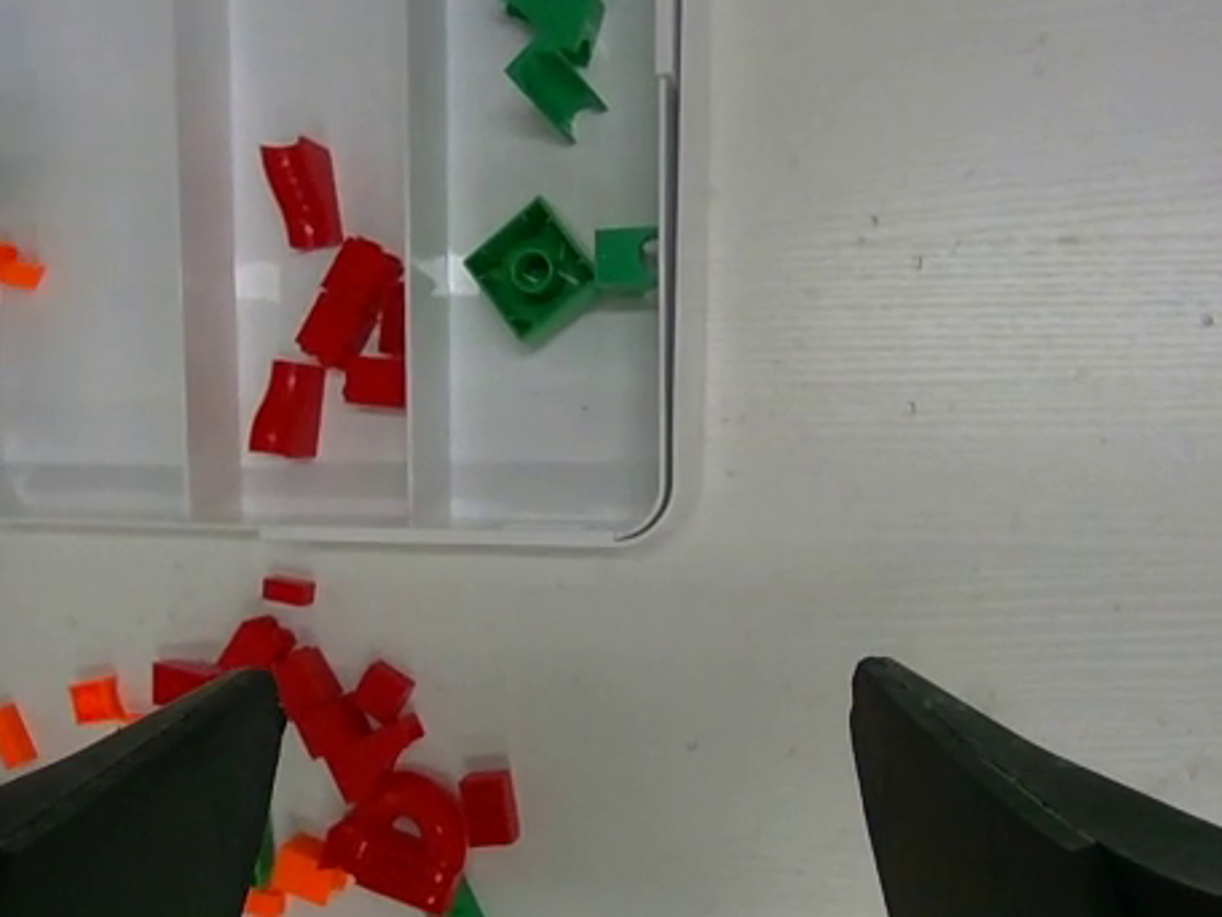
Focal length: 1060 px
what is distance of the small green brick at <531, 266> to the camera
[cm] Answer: ~33.1 cm
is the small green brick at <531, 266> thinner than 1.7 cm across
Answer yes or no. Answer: No
